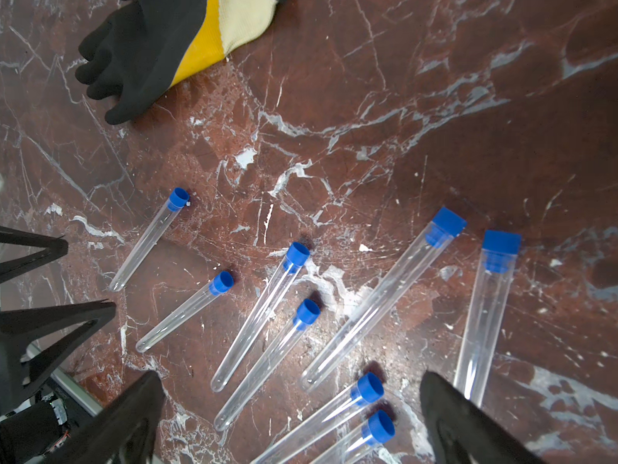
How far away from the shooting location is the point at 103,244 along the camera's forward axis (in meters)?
0.30

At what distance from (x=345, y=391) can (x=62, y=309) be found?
0.21m

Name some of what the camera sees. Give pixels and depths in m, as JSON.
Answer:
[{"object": "tubes", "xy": [258, 321], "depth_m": 0.222}, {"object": "blue stoppers", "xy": [297, 253], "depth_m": 0.190}]

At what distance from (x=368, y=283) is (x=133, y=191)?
263mm

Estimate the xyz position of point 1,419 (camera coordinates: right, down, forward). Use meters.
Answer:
(-0.450, 0.255, 0.343)

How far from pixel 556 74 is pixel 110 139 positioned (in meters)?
0.38

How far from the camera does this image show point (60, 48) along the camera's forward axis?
1.015 ft

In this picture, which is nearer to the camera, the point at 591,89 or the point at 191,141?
the point at 591,89

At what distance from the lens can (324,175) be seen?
0.630 ft

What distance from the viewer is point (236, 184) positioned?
8.73 inches

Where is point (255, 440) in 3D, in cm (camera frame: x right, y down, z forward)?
(-5.1, 17.9, 23.7)

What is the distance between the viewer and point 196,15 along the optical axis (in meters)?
0.20

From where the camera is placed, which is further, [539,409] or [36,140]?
[36,140]

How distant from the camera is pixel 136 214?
276 millimetres

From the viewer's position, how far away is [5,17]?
0.36 m

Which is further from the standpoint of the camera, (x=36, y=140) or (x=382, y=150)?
(x=36, y=140)

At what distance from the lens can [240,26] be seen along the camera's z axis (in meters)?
0.20

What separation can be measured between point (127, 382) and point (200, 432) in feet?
0.41
